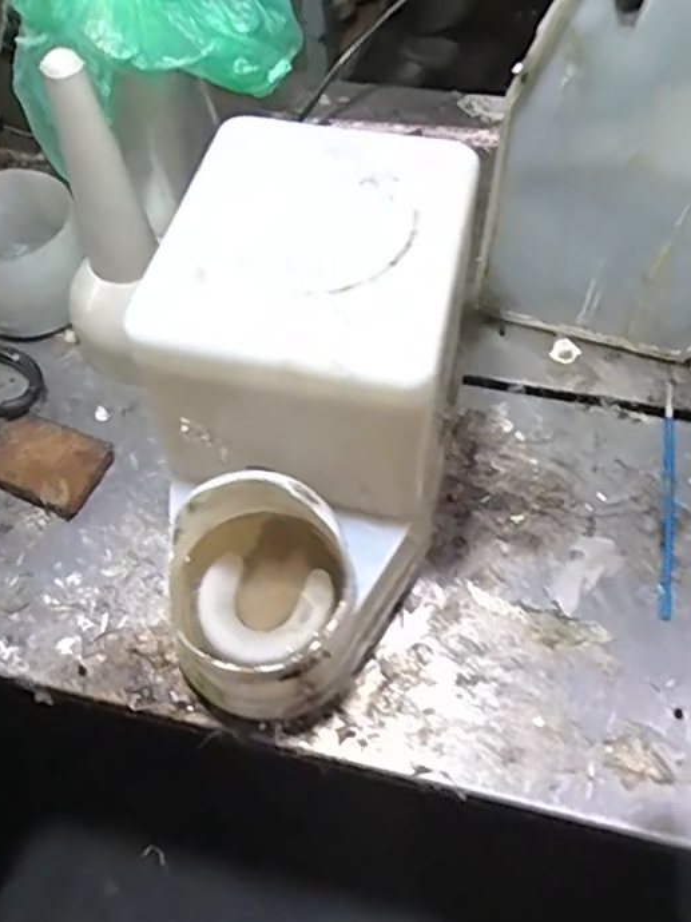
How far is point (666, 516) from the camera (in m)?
0.427
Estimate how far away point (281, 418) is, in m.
0.306
